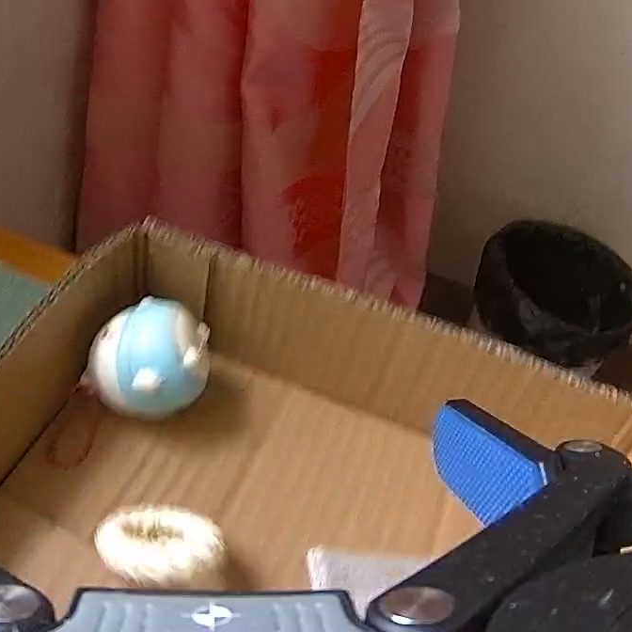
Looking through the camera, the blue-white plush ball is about 11 inches away.
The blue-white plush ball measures 2 inches across.
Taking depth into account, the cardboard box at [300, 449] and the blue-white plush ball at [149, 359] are 3 inches apart.
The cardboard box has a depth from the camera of 12 inches.
